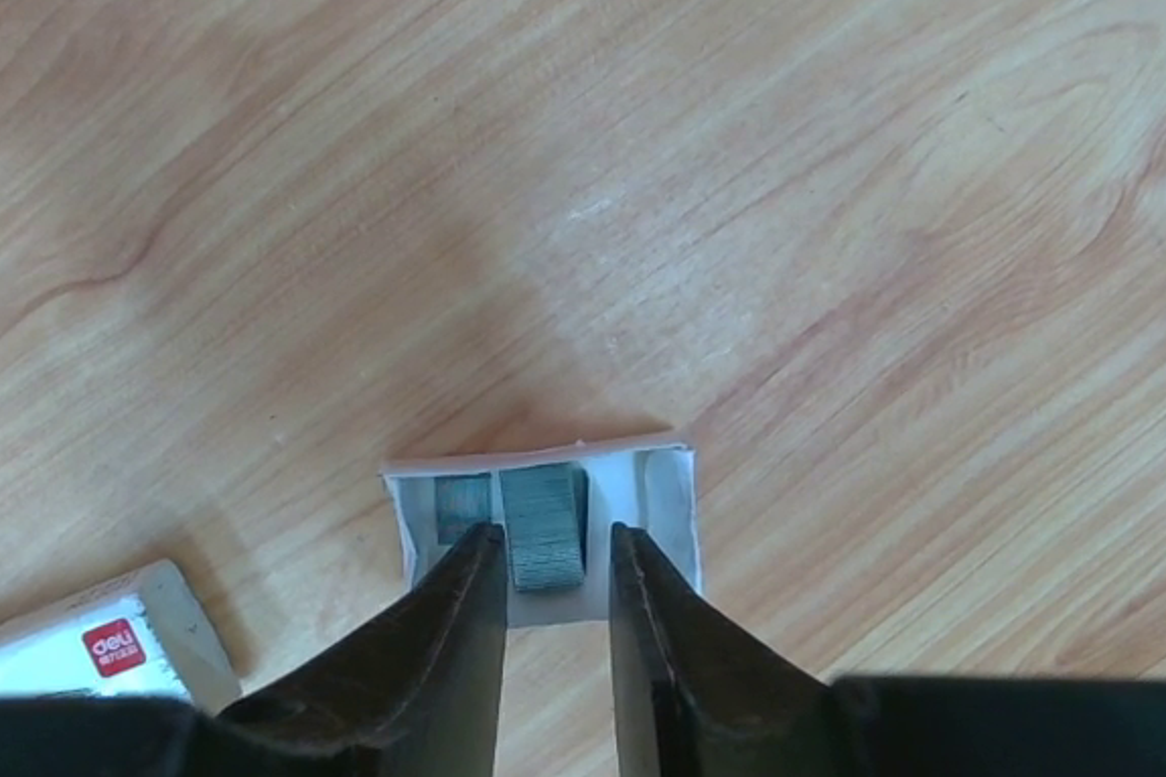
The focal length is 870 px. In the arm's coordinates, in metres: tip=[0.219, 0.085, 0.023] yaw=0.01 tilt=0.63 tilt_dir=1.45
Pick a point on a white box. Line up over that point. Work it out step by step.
White box: pixel (116, 644)
Where the gripper would land: (522, 534)
Gap right in the picture ≈ -0.067 m
Gap up in the picture ≈ -0.011 m
Picture right, in the arm's axes = (cos(yaw), sin(yaw)) = (cos(0.01), sin(0.01)) = (1.000, 0.010)
Picture up, in the arm's axes = (-sin(yaw), cos(yaw)) = (-0.010, 1.000)
Move = gap right × picture right + gap up × picture up = -0.067 × (1.000, 0.010) + (-0.011) × (-0.010, 1.000) = (-0.067, -0.012) m
New position = tip + move = (0.219, 0.085) + (-0.067, -0.012) = (0.152, 0.073) m
Length of the move = √((-0.067)² + (-0.012)²) = 0.068 m
Lined up before moving (within 0.02 m)? 0.068 ≥ 0.02, so no
